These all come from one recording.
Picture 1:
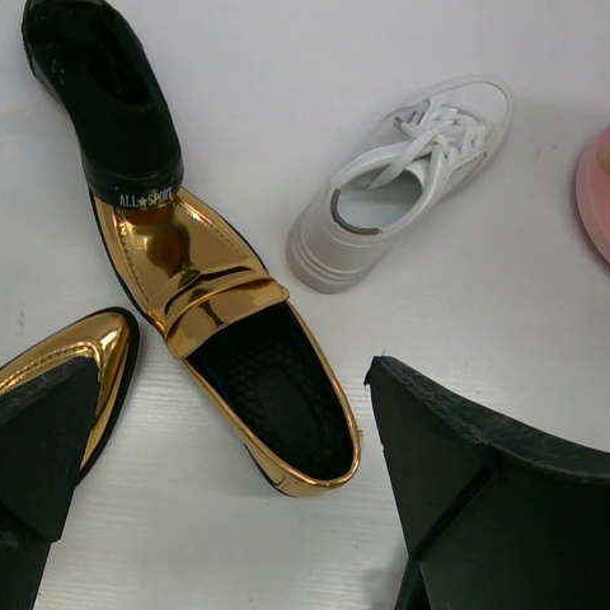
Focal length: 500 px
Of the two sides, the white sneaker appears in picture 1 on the right.
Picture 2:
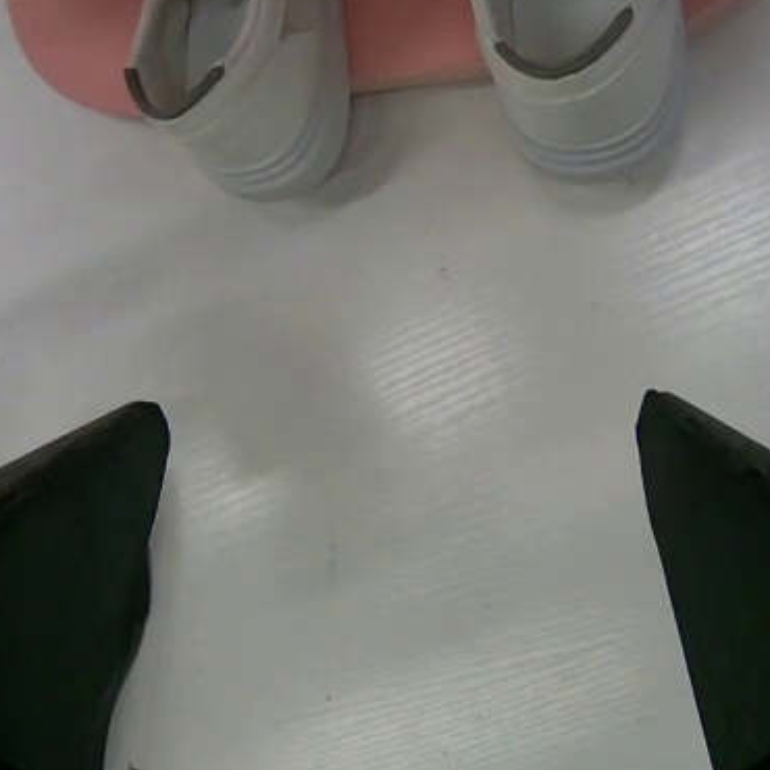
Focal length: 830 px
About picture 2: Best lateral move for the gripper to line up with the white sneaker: left.
